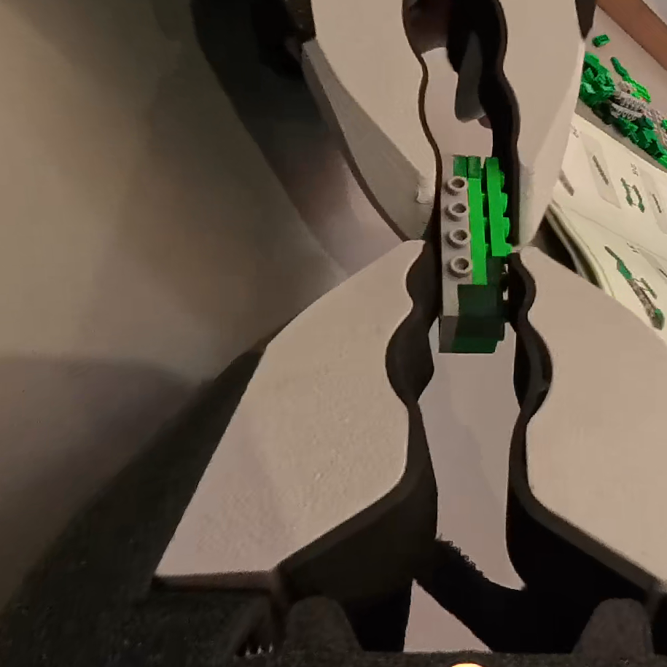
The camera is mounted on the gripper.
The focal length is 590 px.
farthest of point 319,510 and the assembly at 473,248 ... assembly at 473,248
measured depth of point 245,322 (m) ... 0.16
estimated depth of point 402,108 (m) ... 0.13
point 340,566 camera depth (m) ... 0.07
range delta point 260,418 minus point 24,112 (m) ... -0.07
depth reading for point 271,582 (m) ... 0.07
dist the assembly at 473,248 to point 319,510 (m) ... 0.07
